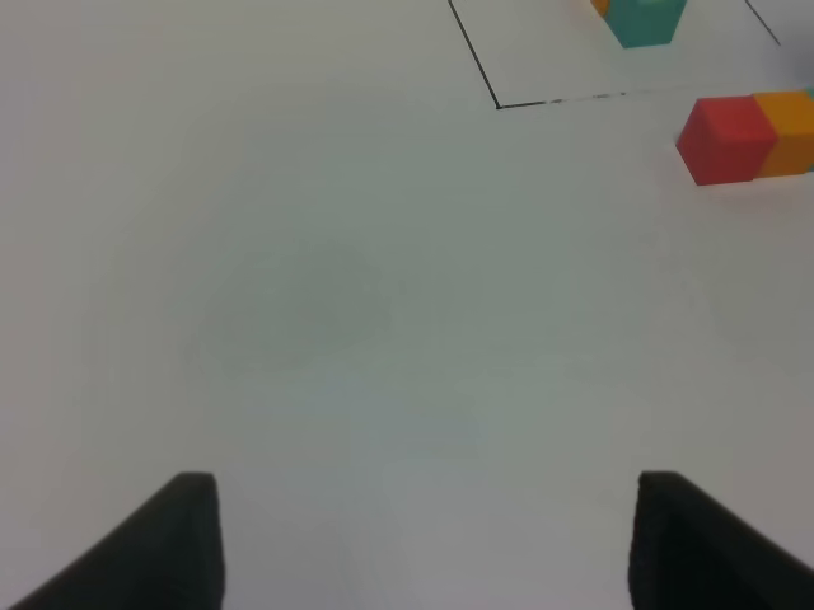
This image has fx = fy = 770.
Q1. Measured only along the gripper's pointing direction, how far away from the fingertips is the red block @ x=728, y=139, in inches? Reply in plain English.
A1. The along-axis distance from the fingertips to the red block @ x=728, y=139 works out to 14.5 in.

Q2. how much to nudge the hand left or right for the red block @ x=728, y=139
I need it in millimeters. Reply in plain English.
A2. Centering the tool tip on the red block @ x=728, y=139 calls for a sideways translation of 188 mm right.

